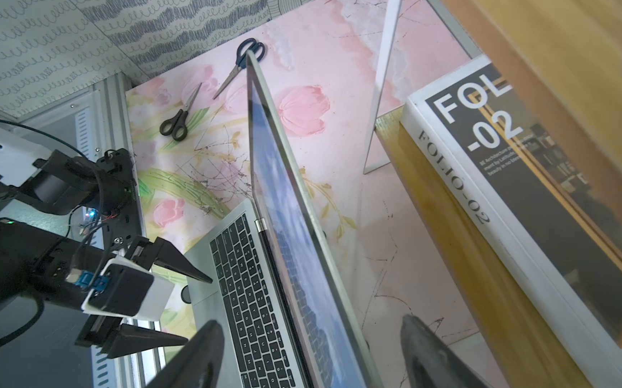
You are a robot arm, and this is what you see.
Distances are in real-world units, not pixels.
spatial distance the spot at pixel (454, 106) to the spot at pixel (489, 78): 1.8 inches
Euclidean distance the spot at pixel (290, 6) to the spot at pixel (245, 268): 24.4 inches
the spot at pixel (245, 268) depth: 12.6 inches
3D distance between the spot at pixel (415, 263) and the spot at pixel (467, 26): 13.5 inches
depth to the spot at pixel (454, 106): 9.0 inches
